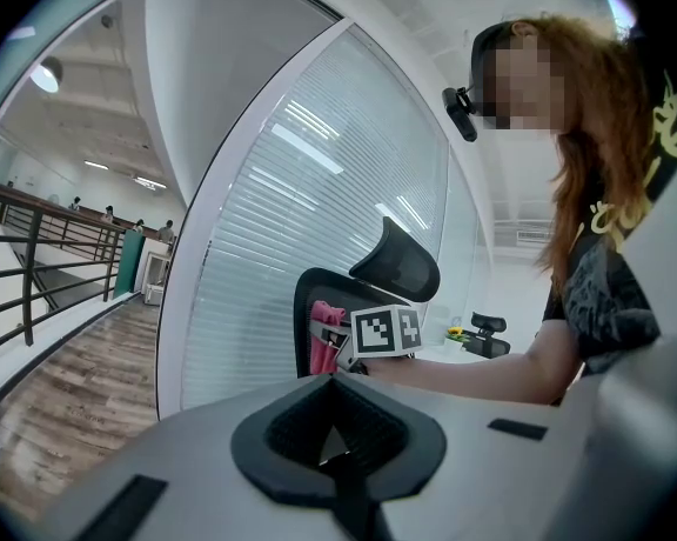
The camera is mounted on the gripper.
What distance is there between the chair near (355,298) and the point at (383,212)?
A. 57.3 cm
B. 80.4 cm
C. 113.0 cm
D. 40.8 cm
D

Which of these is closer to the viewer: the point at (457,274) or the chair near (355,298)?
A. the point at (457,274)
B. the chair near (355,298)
B

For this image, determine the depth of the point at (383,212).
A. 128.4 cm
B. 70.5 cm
B

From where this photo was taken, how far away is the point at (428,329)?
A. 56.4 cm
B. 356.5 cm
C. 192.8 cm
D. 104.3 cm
D

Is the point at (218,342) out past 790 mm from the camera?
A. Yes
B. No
B

